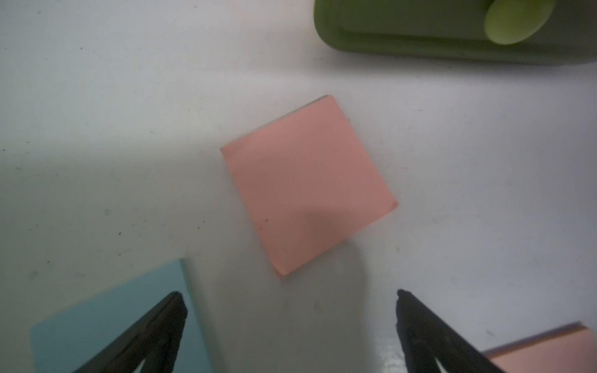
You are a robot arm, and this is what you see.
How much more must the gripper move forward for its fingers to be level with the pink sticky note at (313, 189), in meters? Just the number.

0.046

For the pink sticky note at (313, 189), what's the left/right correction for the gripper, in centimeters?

1.1 to the right

